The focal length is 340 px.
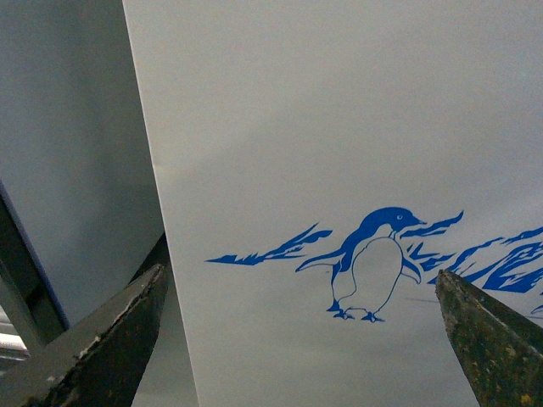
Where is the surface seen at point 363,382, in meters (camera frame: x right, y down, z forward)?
(0.102, 0.192, 0.370)

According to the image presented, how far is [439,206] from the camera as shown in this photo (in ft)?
0.816

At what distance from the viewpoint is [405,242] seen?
0.269 m

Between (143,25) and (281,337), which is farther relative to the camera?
(281,337)

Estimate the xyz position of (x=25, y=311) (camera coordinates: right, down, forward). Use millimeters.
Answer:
(-332, 139, 452)

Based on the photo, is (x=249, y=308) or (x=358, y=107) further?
(x=249, y=308)

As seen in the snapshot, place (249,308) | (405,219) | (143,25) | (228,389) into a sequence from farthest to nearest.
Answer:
(228,389) → (249,308) → (405,219) → (143,25)

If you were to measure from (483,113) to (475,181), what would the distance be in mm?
49

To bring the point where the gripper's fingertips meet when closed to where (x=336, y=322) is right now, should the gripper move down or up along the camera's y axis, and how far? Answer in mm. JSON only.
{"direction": "down", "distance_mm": 90}

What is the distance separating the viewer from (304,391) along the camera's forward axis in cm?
39.5

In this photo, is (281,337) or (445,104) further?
(281,337)

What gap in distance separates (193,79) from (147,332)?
7.01 inches

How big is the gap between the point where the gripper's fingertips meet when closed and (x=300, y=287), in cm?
21.6

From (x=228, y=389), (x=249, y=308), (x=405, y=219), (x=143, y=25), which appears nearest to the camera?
(x=143, y=25)

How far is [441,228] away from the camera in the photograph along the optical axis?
25.8 cm

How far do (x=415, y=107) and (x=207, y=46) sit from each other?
0.446 ft

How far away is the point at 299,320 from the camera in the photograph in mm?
333

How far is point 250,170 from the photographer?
0.823ft

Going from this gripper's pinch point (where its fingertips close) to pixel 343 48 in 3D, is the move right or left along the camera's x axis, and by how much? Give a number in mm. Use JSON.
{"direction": "right", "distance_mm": 34}

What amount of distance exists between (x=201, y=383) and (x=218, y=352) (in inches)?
2.97

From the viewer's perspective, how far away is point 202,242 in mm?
299

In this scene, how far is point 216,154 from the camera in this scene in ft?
0.812

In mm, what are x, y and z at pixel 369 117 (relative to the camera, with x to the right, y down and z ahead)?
(64, -59, 220)

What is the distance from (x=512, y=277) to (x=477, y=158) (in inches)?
4.70

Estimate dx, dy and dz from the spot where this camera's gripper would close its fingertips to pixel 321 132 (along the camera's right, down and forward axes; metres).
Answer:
(0.025, -0.072, 0.127)

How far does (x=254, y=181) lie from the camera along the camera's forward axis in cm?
25.6

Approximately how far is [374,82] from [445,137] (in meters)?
0.061
